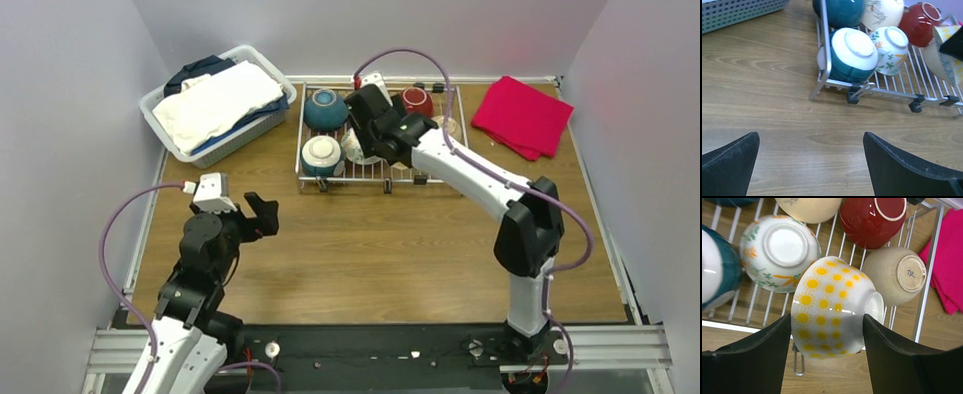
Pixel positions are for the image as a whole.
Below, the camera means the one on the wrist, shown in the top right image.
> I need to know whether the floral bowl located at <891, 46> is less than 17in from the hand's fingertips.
Yep.
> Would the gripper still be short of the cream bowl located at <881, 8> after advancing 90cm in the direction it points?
Nope.
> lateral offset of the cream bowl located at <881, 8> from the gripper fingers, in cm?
Right by 15.1cm.
